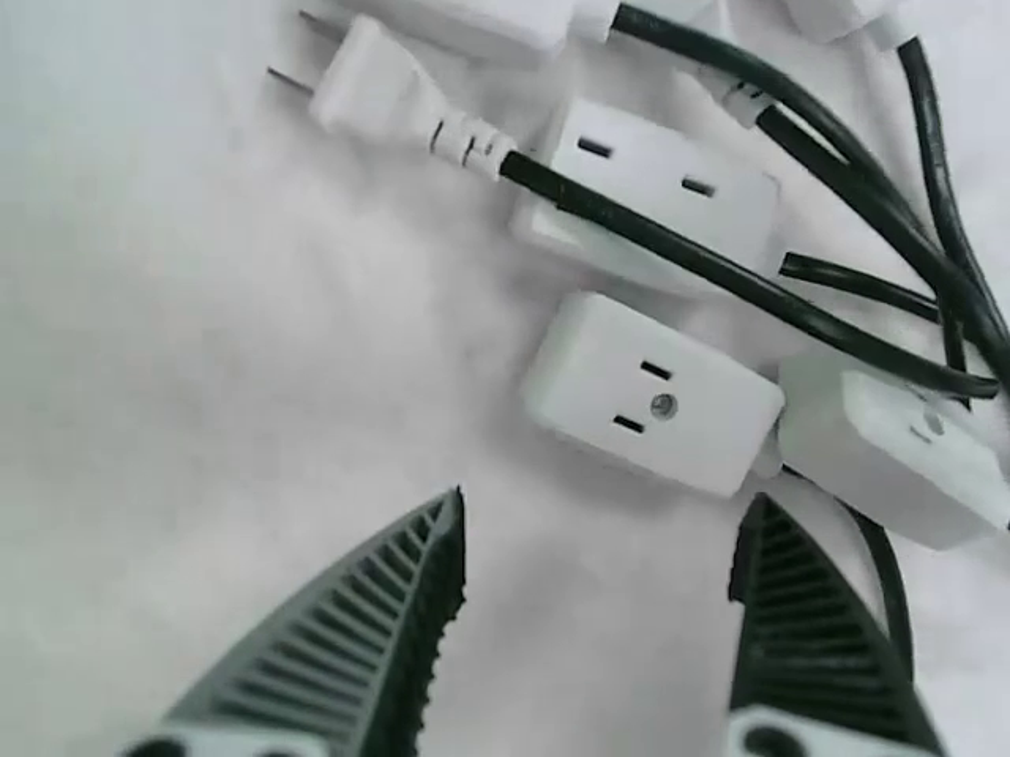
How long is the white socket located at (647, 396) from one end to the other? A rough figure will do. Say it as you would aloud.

Two inches.

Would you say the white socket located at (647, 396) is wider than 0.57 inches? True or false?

True.

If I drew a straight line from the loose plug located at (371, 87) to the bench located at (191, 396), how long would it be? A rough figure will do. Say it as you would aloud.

Three inches.

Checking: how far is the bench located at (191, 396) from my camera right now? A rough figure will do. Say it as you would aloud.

Six inches.

